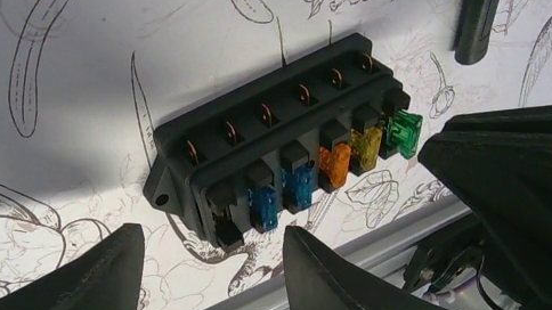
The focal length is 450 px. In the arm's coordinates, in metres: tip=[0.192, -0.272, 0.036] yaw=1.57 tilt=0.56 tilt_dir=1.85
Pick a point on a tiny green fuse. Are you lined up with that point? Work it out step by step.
Tiny green fuse: pixel (405, 125)
Where the gripper would land: (169, 195)
Error right in the picture ≈ 0.088 m
Error up in the picture ≈ 0.015 m
Picture right, in the arm's axes = (cos(yaw), sin(yaw)) = (cos(1.57), sin(1.57)) = (0.001, 1.000)
Picture up, in the arm's axes = (-sin(yaw), cos(yaw)) = (-1.000, 0.001)
Move = error right × picture right + error up × picture up = 0.088 × (0.001, 1.000) + 0.015 × (-1.000, 0.001) = (-0.015, 0.088) m
Target = tip + move = (0.192, -0.272) + (-0.015, 0.088) = (0.177, -0.184) m
Distance to move = √((-0.015)² + 0.088²) = 0.089 m
Lined up (within 0.02 m)? 0.089 ≥ 0.02, so no
